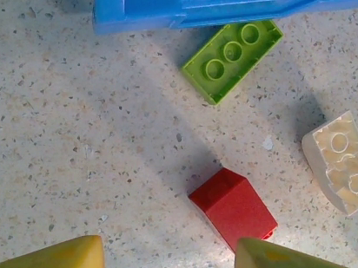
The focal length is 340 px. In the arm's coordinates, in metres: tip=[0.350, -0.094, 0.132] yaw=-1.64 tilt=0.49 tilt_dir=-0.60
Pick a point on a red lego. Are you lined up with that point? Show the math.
Red lego: at (234, 208)
Spot straight below the gripper: (118, 176)
Error right in the picture ≈ 0.063 m
Error up in the picture ≈ -0.016 m
Picture right, in the arm's axes = (cos(yaw), sin(yaw)) = (cos(-1.64), sin(-1.64)) = (-0.069, -0.998)
Picture up, in the arm's axes = (-sin(yaw), cos(yaw)) = (0.998, -0.069)
Move = error right · picture right + error up · picture up = 0.063 · (-0.069, -0.998) + (-0.016) · (0.998, -0.069) = (-0.020, -0.062) m
New position = tip + move = (0.350, -0.094) + (-0.020, -0.062) = (0.330, -0.156) m
Distance to move = √((-0.020)² + (-0.062)²) = 0.065 m
Lined up (within 0.02 m)? 0.065 ≥ 0.02, so no
